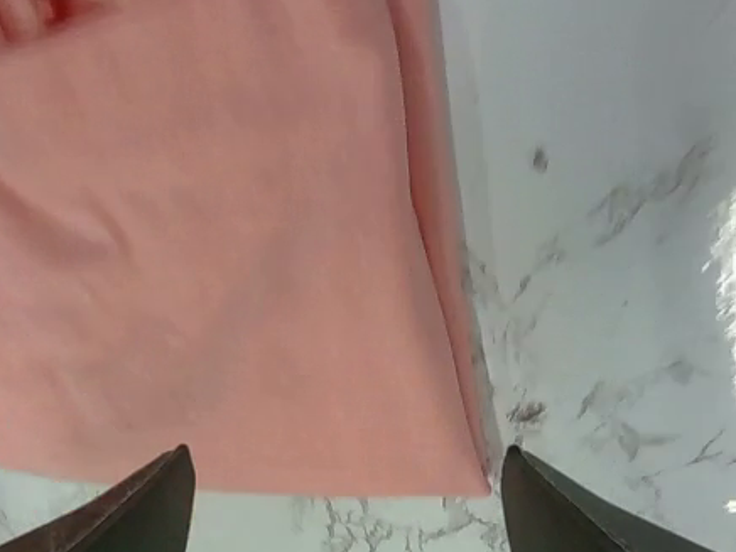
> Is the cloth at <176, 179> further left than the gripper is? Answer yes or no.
Yes
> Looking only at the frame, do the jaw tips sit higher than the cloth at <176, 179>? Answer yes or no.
No.
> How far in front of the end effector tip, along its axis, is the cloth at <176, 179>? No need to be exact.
Around 5 inches forward.
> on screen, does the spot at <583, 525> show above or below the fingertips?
The spot at <583, 525> appears below the fingertips in the shot.
